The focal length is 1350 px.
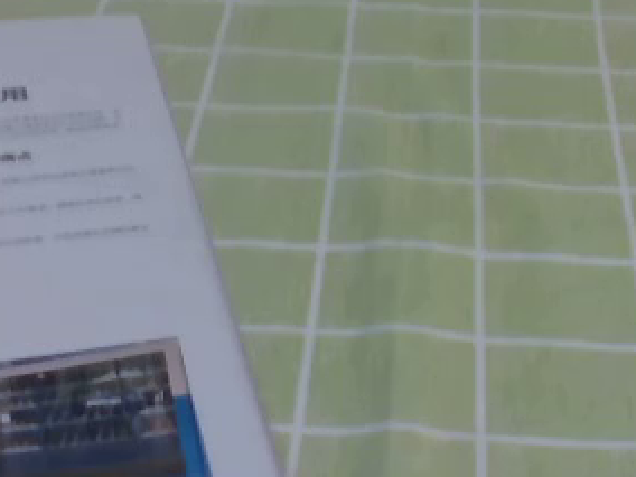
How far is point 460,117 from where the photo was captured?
0.472 meters

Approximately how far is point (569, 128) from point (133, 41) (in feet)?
0.531

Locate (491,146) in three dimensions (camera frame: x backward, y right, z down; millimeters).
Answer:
(-457, 58, -31)

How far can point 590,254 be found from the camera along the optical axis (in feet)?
1.340

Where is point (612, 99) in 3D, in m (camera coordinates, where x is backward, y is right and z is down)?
(-0.483, 0.105, -0.050)

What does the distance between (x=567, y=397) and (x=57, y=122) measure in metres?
0.201

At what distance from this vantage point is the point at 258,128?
0.463m

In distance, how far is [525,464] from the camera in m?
0.336

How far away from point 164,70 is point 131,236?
0.335ft

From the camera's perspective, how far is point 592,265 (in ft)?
1.327

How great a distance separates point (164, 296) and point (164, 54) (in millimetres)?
142

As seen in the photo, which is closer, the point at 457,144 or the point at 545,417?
the point at 545,417

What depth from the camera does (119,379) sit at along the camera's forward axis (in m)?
0.358

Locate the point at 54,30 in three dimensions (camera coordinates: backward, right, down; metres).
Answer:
(-0.512, -0.095, -0.075)

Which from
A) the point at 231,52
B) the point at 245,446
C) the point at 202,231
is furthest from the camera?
the point at 231,52

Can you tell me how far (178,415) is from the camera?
1.141 feet

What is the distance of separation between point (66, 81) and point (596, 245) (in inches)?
7.59

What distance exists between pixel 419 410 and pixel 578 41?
8.55 inches

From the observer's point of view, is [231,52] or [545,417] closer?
[545,417]

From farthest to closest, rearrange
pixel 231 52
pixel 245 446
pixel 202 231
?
pixel 231 52, pixel 202 231, pixel 245 446

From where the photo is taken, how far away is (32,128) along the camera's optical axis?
45.6 cm

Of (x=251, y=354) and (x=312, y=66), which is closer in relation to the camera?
(x=251, y=354)

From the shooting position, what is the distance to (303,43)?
0.513 m
